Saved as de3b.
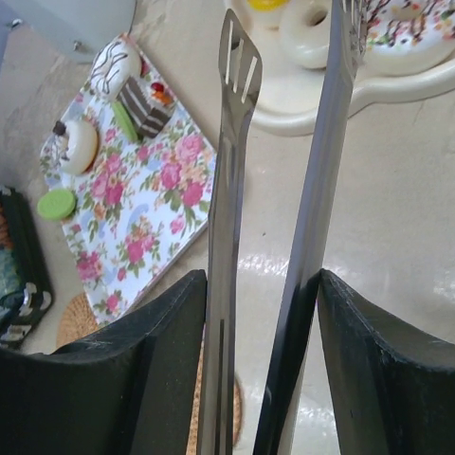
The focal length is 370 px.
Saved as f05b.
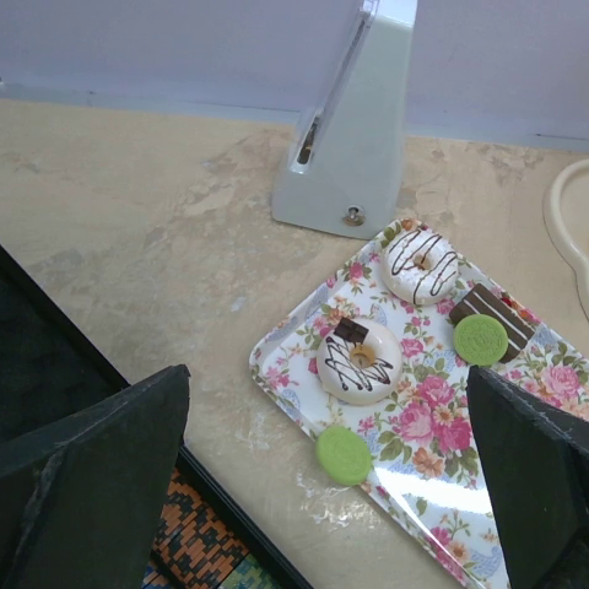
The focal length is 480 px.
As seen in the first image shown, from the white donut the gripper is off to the right.
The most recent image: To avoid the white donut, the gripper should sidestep left.
